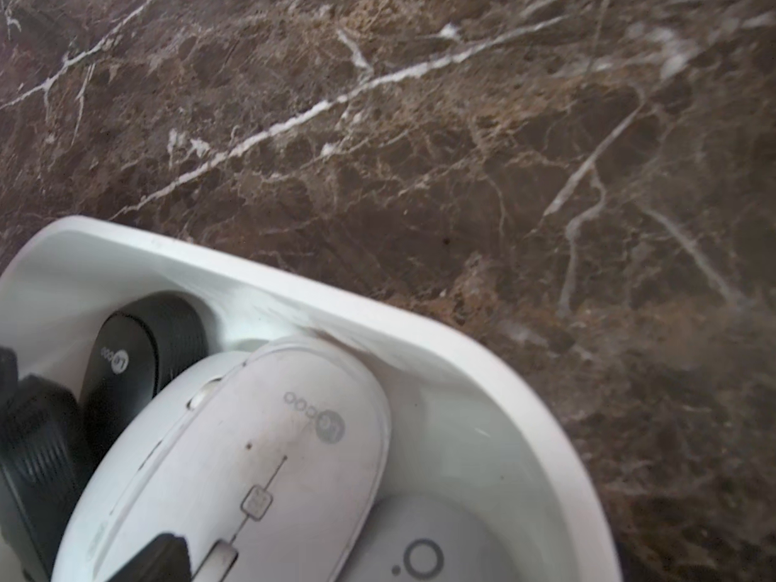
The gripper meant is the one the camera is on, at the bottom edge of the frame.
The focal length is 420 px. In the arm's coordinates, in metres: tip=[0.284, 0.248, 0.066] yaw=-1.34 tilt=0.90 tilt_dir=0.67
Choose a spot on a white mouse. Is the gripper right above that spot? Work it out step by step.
White mouse: pixel (246, 462)
Spot straight below the gripper: (453, 531)
Offset right in the image ≈ -0.039 m
Offset up in the image ≈ 0.018 m
Image right, in the arm's axes = (cos(yaw), sin(yaw)) = (cos(-1.34), sin(-1.34)) = (0.229, -0.973)
Image up, in the arm's axes = (-sin(yaw), cos(yaw)) = (0.973, 0.229)
Move = offset right * image right + offset up * image up = -0.039 * (0.229, -0.973) + 0.018 * (0.973, 0.229) = (0.009, 0.042) m
Target = tip + move = (0.284, 0.248) + (0.009, 0.042) = (0.293, 0.290) m
Distance to move = sqrt(0.009^2 + 0.042^2) = 0.043 m
Lined up (within 0.02 m)? 0.043 >= 0.02, so no
